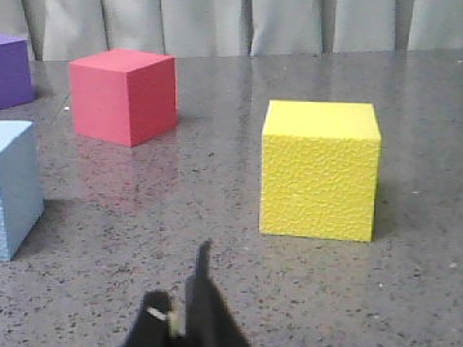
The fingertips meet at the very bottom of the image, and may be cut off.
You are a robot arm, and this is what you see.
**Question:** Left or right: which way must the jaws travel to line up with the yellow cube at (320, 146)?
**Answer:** Right

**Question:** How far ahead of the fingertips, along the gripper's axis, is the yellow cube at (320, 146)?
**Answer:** Approximately 212 millimeters

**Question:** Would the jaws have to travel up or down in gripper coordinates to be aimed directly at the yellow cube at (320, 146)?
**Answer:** Down

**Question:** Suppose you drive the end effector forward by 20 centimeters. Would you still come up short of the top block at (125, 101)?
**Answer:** Yes

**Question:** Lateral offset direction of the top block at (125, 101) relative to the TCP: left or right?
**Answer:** Left

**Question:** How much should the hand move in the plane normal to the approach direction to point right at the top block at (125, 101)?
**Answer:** 40 millimeters left / 53 millimeters down

